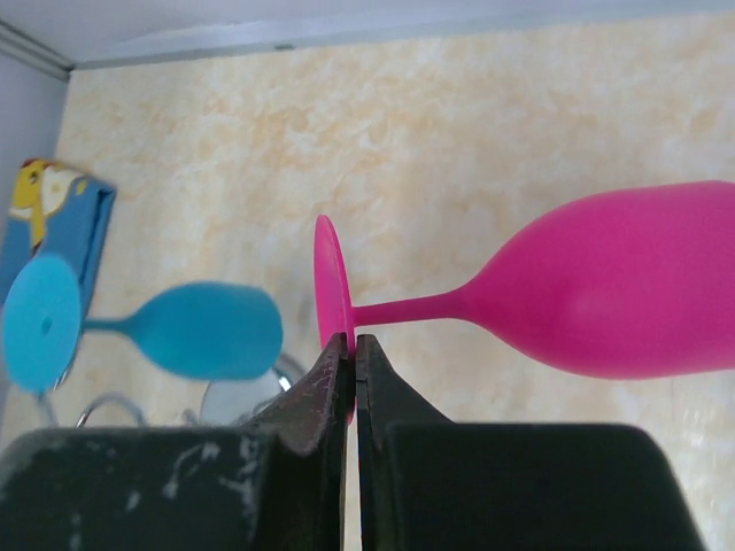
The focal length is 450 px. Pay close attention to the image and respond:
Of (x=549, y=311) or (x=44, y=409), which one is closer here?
(x=549, y=311)

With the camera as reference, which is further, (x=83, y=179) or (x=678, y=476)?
(x=83, y=179)

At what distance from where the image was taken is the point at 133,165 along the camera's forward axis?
1.971ft

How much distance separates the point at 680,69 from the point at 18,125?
86.5 cm

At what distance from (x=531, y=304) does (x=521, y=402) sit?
0.22 metres

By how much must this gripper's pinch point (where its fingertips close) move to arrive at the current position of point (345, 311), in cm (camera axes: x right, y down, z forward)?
(-0.4, -0.9, 0.2)

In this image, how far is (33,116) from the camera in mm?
712

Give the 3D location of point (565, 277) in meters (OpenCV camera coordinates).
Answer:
(0.070, -0.001, 0.159)

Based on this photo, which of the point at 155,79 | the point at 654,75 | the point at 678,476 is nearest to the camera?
the point at 678,476

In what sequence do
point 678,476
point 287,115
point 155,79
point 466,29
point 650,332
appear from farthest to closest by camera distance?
point 155,79 → point 287,115 → point 466,29 → point 678,476 → point 650,332

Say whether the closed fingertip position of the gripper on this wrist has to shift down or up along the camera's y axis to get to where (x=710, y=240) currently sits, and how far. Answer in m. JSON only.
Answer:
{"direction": "up", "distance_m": 0.033}

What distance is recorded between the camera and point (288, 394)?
9.3 cm

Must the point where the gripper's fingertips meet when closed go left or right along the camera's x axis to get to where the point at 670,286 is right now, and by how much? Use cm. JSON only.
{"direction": "right", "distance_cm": 10.6}

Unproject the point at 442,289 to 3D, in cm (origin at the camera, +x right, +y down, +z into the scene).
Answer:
(6.5, 0.9, 39.0)

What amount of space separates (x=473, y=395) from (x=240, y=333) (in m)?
0.19

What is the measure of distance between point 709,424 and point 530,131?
24.9cm

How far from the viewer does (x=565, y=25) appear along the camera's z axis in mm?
365

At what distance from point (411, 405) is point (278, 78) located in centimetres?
49.4

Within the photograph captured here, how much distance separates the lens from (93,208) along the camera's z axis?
59.8cm

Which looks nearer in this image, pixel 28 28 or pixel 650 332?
pixel 650 332

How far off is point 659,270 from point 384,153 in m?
0.31

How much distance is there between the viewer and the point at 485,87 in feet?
1.28

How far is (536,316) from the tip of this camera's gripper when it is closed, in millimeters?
66

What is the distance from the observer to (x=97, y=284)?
2.006ft

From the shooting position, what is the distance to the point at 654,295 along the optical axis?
15.0 centimetres

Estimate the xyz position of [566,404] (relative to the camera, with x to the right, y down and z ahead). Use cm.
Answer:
(15.0, 9.4, 33.7)

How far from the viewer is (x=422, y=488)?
0.104 ft
